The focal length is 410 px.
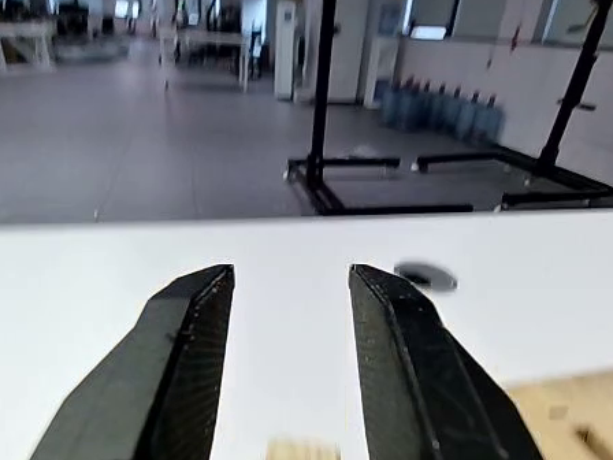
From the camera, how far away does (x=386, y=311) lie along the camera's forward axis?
0.241ft

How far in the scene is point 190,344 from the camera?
0.065 m

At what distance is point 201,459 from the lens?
0.065m

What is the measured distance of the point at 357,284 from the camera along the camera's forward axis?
0.298 ft

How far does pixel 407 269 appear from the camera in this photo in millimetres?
401

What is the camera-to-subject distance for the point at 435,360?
0.060m

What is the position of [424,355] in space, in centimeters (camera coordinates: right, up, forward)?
(1.8, -1.9, 6.1)

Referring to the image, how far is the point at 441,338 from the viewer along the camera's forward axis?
64mm

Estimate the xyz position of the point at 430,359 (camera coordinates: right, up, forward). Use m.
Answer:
(0.018, -0.019, 0.061)

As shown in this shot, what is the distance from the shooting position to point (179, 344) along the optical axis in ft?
0.207

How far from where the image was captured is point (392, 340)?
0.066m
